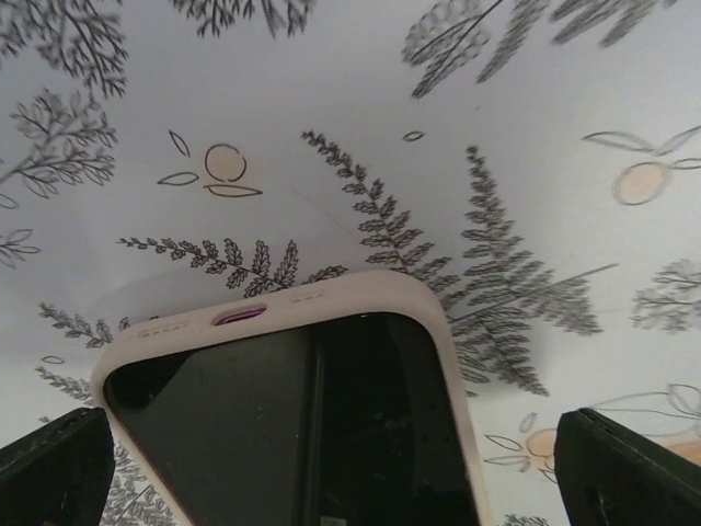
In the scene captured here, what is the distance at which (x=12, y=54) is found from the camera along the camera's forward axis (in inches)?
2.94

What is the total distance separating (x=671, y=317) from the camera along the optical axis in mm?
99

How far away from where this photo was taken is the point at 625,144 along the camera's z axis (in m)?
0.081

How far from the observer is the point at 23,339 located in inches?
4.15

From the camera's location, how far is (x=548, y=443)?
0.118 metres

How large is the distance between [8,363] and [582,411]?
0.423ft

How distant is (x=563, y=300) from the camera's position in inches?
3.82

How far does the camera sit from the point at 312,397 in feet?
0.328

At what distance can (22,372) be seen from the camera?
111 millimetres

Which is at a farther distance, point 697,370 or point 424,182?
point 697,370

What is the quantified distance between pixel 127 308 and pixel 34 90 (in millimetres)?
46

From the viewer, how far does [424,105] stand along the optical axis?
0.257 ft

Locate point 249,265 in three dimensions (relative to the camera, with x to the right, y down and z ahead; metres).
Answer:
(-0.020, 0.001, 0.094)

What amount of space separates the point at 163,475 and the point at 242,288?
0.055 metres

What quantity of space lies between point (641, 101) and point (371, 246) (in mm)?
50

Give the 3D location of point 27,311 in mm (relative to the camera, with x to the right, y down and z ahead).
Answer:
(-72, 11, 102)

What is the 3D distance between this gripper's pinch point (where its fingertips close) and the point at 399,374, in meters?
0.017

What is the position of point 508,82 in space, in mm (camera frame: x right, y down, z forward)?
(25, -29, 76)

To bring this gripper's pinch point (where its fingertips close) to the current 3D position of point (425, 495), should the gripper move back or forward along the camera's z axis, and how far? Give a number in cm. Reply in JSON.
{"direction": "forward", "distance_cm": 1.9}

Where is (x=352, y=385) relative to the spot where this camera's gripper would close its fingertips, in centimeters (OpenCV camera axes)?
(0.3, -0.9, 0.3)

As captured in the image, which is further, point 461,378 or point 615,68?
point 461,378

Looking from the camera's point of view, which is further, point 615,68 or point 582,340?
point 582,340

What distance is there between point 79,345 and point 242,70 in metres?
0.074

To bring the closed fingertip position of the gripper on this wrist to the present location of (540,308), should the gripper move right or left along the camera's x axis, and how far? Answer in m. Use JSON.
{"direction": "right", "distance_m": 0.042}
